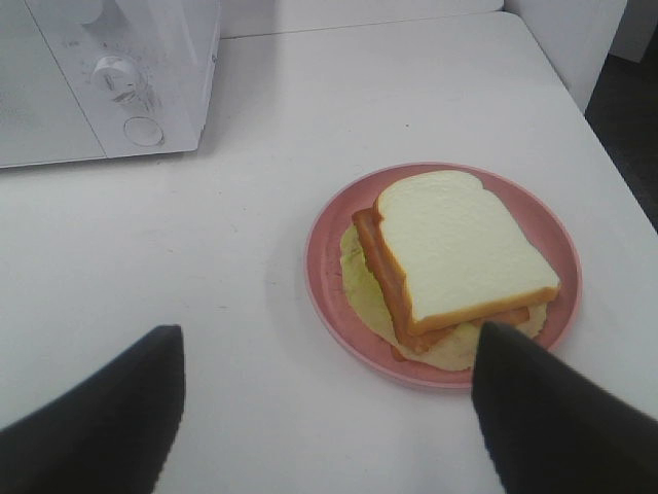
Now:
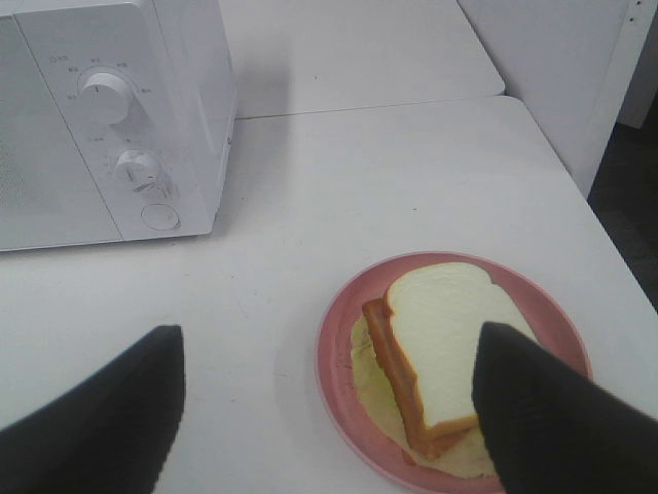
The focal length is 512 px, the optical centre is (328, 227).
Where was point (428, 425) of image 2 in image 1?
[416, 319]
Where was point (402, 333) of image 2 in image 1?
[392, 237]
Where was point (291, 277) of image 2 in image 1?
[280, 192]
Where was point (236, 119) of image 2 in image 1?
[221, 38]
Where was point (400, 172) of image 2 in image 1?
[392, 89]
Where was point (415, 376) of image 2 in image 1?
[405, 275]
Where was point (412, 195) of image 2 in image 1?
[405, 111]
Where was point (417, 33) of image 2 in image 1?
out of view
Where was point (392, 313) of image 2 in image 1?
[382, 219]
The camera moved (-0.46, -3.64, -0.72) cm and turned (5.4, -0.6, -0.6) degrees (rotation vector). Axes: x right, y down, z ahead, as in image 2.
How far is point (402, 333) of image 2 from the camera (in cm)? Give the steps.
In image 1: (392, 237)
Lens distortion: small
With the camera's turn undone = (392, 237) rotated by (-5.4, 0.6, 0.6) degrees = (398, 286)
Shift in y = 286 - 333 = -47 px
Pixels from centre = 286 - 227 = 59 px
Depth = (focal length · move down - pixels from centre · move ahead) / shift = (512 · (-3.64) - 59 · (-0.72)) / (-47) = (-1863.68 - (-42.48)) / (-47) = -1821.2 / (-47) = 38.7 cm
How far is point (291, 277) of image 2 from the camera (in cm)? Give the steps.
In image 1: (280, 192)
Lens distortion: small
With the camera's turn undone = (280, 192) rotated by (-5.4, 0.6, 0.6) degrees = (286, 240)
Shift in y = 240 - 277 = -37 px
Pixels from centre = 240 - 227 = 13 px
Depth = (focal length · move down - pixels from centre · move ahead) / shift = (512 · (-3.64) - 13 · (-0.72)) / (-37) = (-1863.68 - (-9.36)) / (-37) = -1854.32 / (-37) = 50.1 cm
